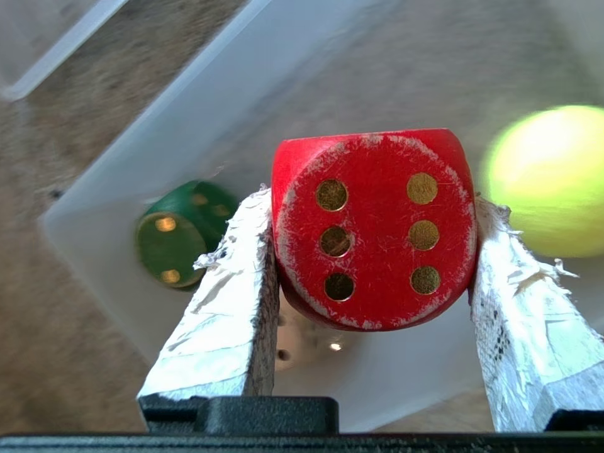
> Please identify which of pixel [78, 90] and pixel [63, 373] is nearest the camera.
pixel [78, 90]
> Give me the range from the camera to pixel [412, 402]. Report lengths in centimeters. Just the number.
27.6
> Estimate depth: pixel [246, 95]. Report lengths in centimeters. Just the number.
26.3
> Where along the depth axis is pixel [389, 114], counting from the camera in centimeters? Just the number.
23.7
